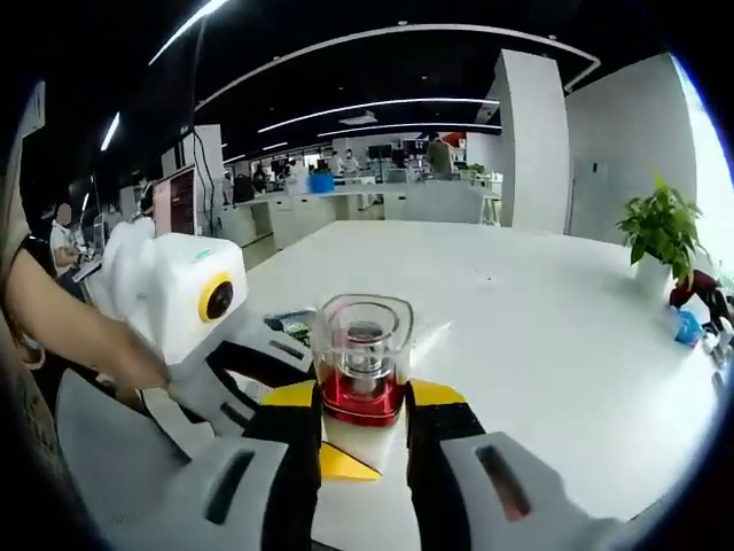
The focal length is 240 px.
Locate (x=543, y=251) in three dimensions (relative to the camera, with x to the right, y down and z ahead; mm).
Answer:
(629, -80, 683)

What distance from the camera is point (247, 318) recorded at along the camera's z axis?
15.8 centimetres

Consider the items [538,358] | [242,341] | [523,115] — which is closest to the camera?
[242,341]

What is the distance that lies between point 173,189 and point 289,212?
2.396 meters

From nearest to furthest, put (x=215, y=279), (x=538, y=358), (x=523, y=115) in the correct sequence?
(x=215, y=279) < (x=538, y=358) < (x=523, y=115)

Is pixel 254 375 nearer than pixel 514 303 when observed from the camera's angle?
Yes

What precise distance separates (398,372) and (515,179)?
2.707 metres

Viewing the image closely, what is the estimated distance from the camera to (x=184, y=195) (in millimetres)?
516

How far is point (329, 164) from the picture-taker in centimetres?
497.4

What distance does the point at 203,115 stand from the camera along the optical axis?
2.993 meters

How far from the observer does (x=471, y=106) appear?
4.038m

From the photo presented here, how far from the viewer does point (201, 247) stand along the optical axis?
0.098 metres

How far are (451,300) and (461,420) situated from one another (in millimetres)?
440

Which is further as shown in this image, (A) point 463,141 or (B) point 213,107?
(A) point 463,141

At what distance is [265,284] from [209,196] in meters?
3.917

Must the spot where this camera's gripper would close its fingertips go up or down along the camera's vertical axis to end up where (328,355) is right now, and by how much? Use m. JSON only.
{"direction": "up", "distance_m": 0.023}

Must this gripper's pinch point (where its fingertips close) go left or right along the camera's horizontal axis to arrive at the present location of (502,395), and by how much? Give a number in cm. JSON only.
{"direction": "right", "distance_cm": 17.3}

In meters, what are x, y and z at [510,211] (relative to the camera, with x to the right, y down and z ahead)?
(1.639, -0.706, 2.295)

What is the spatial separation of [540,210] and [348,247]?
2433 mm

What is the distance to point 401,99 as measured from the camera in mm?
3701

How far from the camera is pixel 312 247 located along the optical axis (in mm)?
887

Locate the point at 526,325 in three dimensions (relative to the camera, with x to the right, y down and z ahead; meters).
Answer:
(0.304, 0.095, 0.372)

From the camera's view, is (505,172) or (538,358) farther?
(505,172)

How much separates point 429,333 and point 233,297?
1.078 feet

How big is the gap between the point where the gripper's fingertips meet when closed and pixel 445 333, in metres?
0.298

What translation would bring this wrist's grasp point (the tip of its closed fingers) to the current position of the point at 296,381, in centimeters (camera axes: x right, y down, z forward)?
(-5.9, 1.9, 2.3)

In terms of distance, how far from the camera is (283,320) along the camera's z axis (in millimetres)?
459
